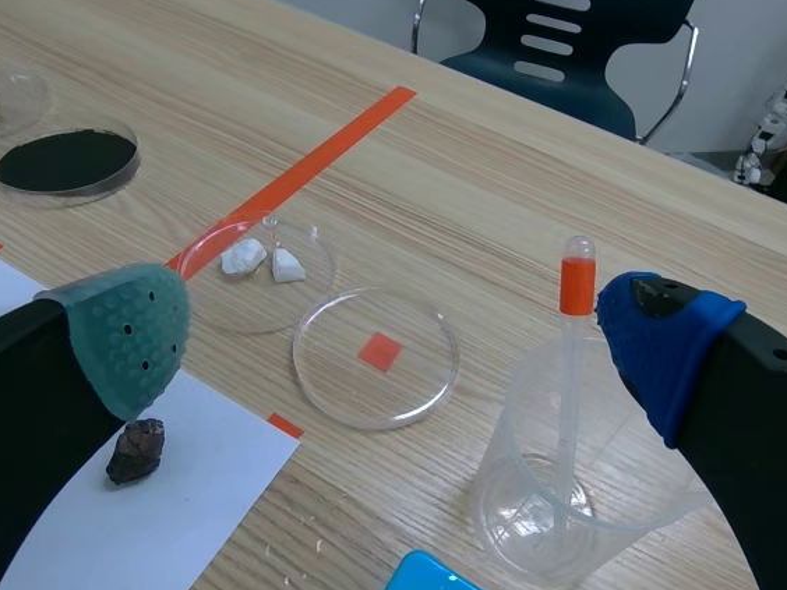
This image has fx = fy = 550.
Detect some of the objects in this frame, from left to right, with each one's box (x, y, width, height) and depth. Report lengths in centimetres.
- dark brown rock: [106, 418, 59, 67], 23.9 cm
- clear petri dish: [177, 215, 159, 120], 32.0 cm
- white stone: [220, 239, 47, 36], 32.5 cm
- white stone: [272, 247, 34, 36], 32.9 cm
- clear petri dish: [292, 289, 167, 142], 30.8 cm
- clear plastic cup: [472, 338, 238, 248], 27.6 cm

